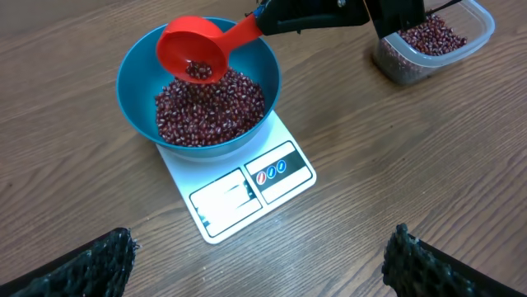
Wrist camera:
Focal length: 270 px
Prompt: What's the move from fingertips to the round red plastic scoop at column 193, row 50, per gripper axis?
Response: 6.3 cm to the left, 4.6 cm up, 18.4 cm forward.

